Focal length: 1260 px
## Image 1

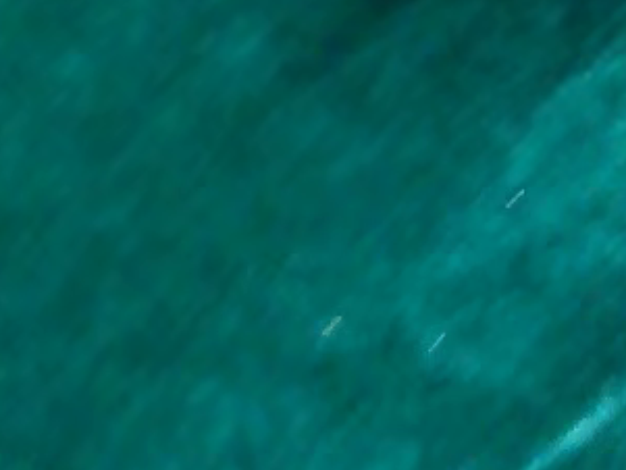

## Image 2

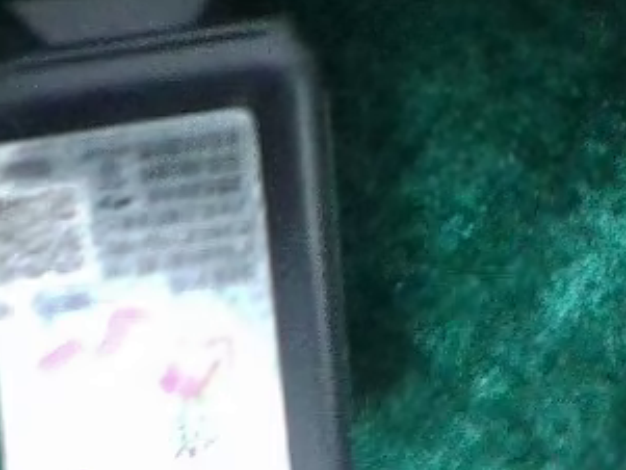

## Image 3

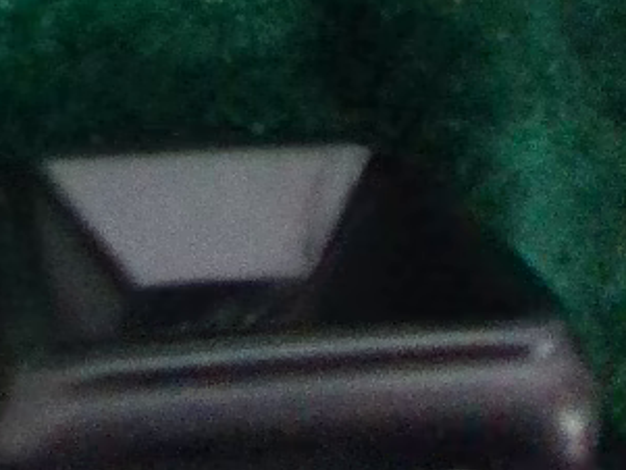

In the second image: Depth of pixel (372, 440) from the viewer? 8.1 inches
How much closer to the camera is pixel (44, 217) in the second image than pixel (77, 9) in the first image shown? 5.0 inches
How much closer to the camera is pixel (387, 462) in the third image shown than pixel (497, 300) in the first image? 8.4 inches
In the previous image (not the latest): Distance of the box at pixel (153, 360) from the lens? 5.7 inches
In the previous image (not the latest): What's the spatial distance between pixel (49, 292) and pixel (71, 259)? 0.2 inches
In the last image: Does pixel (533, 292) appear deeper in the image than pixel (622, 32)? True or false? false
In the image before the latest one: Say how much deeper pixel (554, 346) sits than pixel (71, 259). 2.7 inches
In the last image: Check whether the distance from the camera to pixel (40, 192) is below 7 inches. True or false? true
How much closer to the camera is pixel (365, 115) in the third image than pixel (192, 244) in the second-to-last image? 0.9 inches
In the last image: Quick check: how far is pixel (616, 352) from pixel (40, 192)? 2.6 inches
